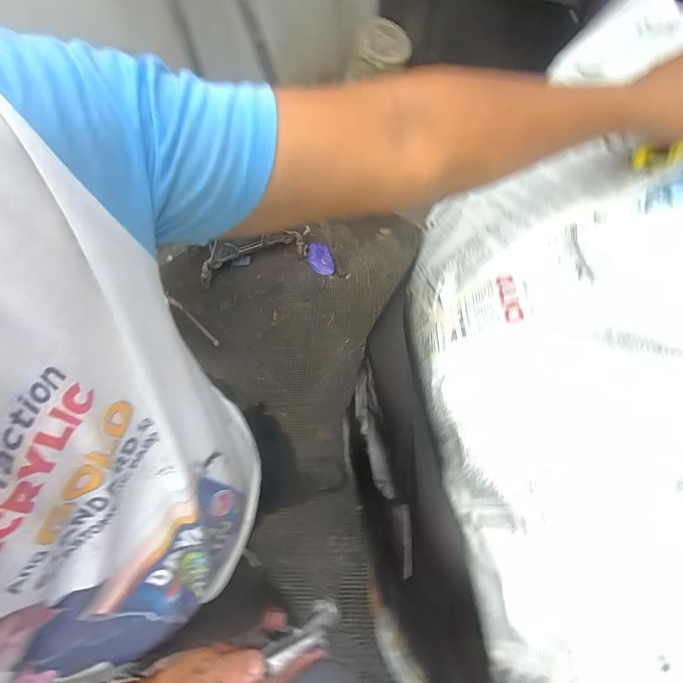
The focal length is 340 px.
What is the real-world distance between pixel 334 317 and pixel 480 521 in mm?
1419

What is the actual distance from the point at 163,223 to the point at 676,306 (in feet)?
1.499

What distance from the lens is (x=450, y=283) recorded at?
1.496 ft

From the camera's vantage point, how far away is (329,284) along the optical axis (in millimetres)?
1831

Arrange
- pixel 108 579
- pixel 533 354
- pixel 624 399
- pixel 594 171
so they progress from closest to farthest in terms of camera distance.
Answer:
pixel 108 579 < pixel 624 399 < pixel 533 354 < pixel 594 171

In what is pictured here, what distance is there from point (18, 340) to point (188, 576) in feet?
1.006

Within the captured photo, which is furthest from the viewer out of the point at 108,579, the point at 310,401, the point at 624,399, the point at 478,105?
the point at 310,401

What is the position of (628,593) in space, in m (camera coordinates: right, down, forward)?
(0.232, 0.203, 0.275)

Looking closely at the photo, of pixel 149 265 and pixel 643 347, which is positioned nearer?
pixel 149 265

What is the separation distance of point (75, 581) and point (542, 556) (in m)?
0.390

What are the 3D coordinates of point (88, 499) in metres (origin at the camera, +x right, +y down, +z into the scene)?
(-0.179, 0.112, 0.242)

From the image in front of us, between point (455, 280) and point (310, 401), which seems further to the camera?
point (310, 401)

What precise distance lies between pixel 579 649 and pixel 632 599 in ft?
0.198

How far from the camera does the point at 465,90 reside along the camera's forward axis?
0.250 meters

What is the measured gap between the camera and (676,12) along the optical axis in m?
0.481

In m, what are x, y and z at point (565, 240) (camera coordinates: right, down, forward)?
(0.259, -0.117, 0.394)

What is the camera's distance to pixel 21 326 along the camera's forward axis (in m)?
0.178

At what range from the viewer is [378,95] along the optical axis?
0.251m

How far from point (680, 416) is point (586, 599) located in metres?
0.178

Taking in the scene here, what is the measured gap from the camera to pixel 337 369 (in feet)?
5.213

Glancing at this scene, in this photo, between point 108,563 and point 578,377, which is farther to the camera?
point 578,377

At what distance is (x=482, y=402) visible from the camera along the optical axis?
0.393m

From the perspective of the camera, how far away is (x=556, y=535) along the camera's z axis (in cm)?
30.3
